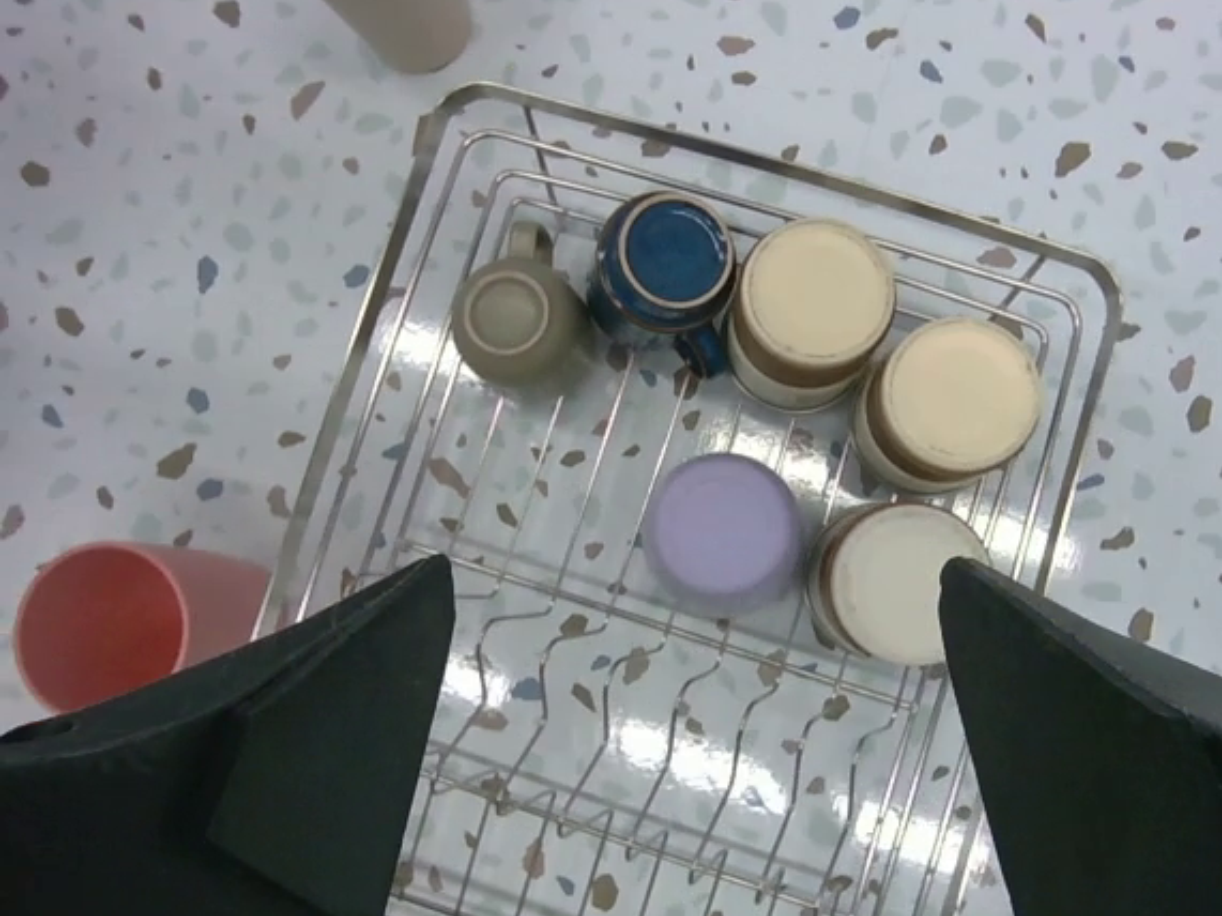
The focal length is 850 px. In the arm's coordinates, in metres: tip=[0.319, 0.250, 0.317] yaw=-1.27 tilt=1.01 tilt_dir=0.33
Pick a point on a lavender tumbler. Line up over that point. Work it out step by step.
Lavender tumbler: pixel (720, 529)
Where the gripper would land: (721, 585)
Gap right in the image ≈ 0.000 m
Gap up in the image ≈ 0.021 m
Image right, in the arm's axes = (cos(yaw), sin(yaw)) = (cos(-1.27), sin(-1.27)) = (0.296, -0.955)
Image up, in the arm's axes = (-sin(yaw), cos(yaw)) = (0.955, 0.296)
Move = gap right * image right + gap up * image up = 0.000 * (0.296, -0.955) + 0.021 * (0.955, 0.296) = (0.020, 0.006) m
Goal = tip + move = (0.319, 0.250) + (0.020, 0.006) = (0.339, 0.256) m
Distance to move = sqrt(0.020^2 + 0.006^2) = 0.021 m
Lined up already (within 0.02 m)? 0.021 >= 0.02, so no
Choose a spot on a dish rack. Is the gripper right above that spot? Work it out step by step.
Dish rack: pixel (664, 790)
Where the gripper would land: (721, 585)
Gap right in the image ≈ -0.034 m
Gap up in the image ≈ -0.107 m
Image right, in the arm's axes = (cos(yaw), sin(yaw)) = (cos(-1.27), sin(-1.27)) = (0.296, -0.955)
Image up, in the arm's axes = (-sin(yaw), cos(yaw)) = (0.955, 0.296)
Move = gap right * image right + gap up * image up = -0.034 * (0.296, -0.955) + (-0.107) * (0.955, 0.296) = (-0.112, 0.001) m
Goal = tip + move = (0.319, 0.250) + (-0.112, 0.001) = (0.207, 0.251) m
Distance to move = sqrt((-0.112)^2 + 0.001^2) = 0.112 m
Lined up (within 0.02 m)? 0.112 >= 0.02, so no
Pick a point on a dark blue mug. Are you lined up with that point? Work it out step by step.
Dark blue mug: pixel (664, 281)
Where the gripper would land: (721, 585)
Gap right in the image ≈ -0.025 m
Gap up in the image ≈ 0.129 m
Image right, in the arm's axes = (cos(yaw), sin(yaw)) = (cos(-1.27), sin(-1.27)) = (0.296, -0.955)
Image up, in the arm's axes = (-sin(yaw), cos(yaw)) = (0.955, 0.296)
Move = gap right * image right + gap up * image up = -0.025 * (0.296, -0.955) + 0.129 * (0.955, 0.296) = (0.116, 0.062) m
Goal = tip + move = (0.319, 0.250) + (0.116, 0.062) = (0.435, 0.312) m
Distance to move = sqrt(0.116^2 + 0.062^2) = 0.132 m
Lined up (within 0.02 m)? 0.132 >= 0.02, so no
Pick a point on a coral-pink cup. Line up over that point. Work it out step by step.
Coral-pink cup: pixel (116, 615)
Where the gripper would land: (721, 585)
Gap right in the image ≈ -0.288 m
Gap up in the image ≈ -0.014 m
Image right, in the arm's axes = (cos(yaw), sin(yaw)) = (cos(-1.27), sin(-1.27)) = (0.296, -0.955)
Image up, in the arm's axes = (-sin(yaw), cos(yaw)) = (0.955, 0.296)
Move = gap right * image right + gap up * image up = -0.288 * (0.296, -0.955) + (-0.014) * (0.955, 0.296) = (-0.099, 0.271) m
Goal = tip + move = (0.319, 0.250) + (-0.099, 0.271) = (0.220, 0.521) m
Distance to move = sqrt((-0.099)^2 + 0.271^2) = 0.289 m
Lined up already (within 0.02 m)? 0.289 >= 0.02, so no
